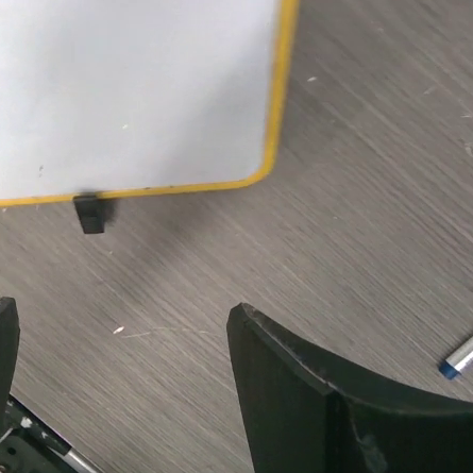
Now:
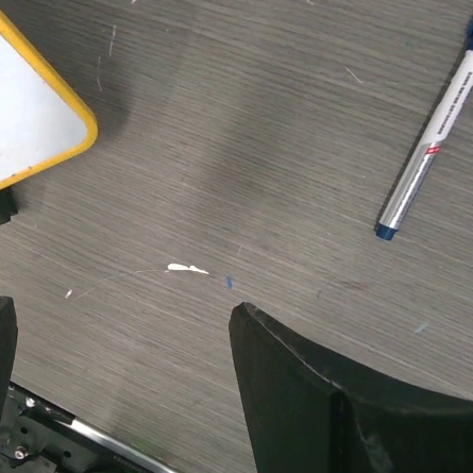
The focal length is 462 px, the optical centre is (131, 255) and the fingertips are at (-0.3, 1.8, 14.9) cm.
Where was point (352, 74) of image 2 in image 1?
out of view
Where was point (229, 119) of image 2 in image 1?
[353, 225]
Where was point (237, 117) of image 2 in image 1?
[362, 226]
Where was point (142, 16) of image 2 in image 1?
[316, 99]
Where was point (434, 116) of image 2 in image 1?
out of view
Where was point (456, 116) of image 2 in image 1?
out of view
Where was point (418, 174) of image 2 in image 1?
out of view
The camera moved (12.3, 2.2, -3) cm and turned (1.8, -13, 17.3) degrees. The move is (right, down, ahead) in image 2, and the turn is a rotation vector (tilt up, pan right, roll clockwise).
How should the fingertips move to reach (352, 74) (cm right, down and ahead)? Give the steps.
In image 1: out of view, so can't triangulate
Depth by eye ~ 24.5 cm
Right of the camera ~ 11.9 cm
Down from the camera ~ -9.7 cm
Offset = (right, down, depth) - fingertips = (11.9, -9.7, 24.5) - (-0.3, 1.8, 14.9) = (12.2, -11.5, 9.6) cm
Is that point where the fingertips would close? no
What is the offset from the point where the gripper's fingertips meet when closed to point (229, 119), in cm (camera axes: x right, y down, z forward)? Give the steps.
In image 1: (353, 225)
Lens distortion: small
With the camera's turn undone = (353, 225) rotated by (-1.8, 13, -17.3) degrees = (477, 145)
Shift in x = 477 - 229 = 248 px
Pixels from centre = 477 - 131 = 346 px
Depth = (focal length * move right - pixels from centre * move ahead) / shift = (462 * 12.3 - 346 * (-3)) / 248 = (5682.6 - (-1038)) / 248 = 6720.6 / 248 = 27.1 cm
Right of the camera = (x - centre x) * depth / focal length = (229 - 131) * 27.1 / 462 = 5.7 cm
Down from the camera = (y - centre y) * depth / focal length = (119 - 255) * 27.1 / 462 = -8.0 cm
Offset = (right, down, depth) - fingertips = (5.7, -8.0, 27.1) - (-0.3, 1.8, 14.9) = (6.0, -9.8, 12.2) cm
Is that point where the fingertips would close? no
